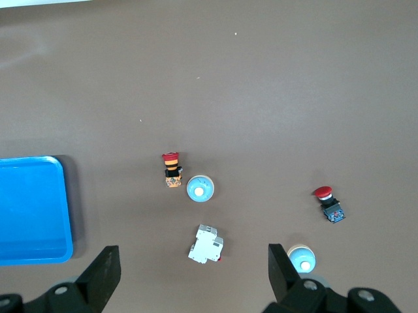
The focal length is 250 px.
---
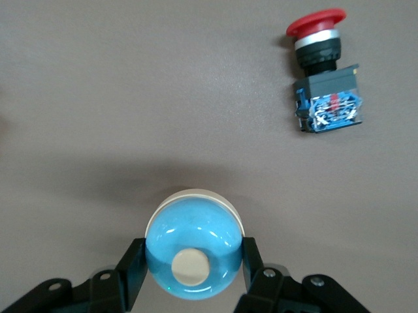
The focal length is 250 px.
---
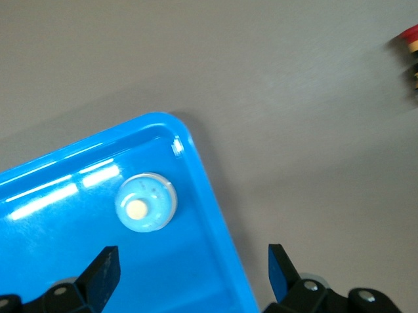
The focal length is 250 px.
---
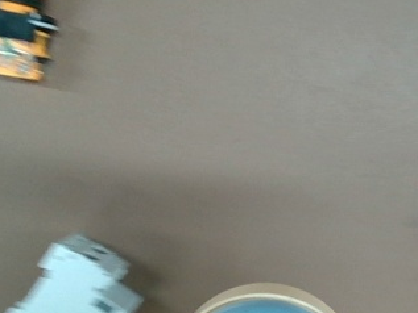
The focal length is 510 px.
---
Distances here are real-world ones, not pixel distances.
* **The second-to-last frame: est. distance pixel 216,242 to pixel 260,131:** 13.0cm
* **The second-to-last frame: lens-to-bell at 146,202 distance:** 25.4cm
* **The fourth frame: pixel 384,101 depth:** 35.2cm
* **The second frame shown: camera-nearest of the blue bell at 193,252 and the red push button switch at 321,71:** The blue bell
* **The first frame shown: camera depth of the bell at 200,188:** 57.2cm
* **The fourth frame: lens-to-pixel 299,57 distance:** 35.9cm
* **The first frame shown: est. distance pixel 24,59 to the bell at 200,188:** 51.9cm
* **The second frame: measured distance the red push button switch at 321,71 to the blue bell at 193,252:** 14.4cm
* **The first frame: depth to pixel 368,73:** 55.5cm
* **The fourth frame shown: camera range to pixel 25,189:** 39.1cm
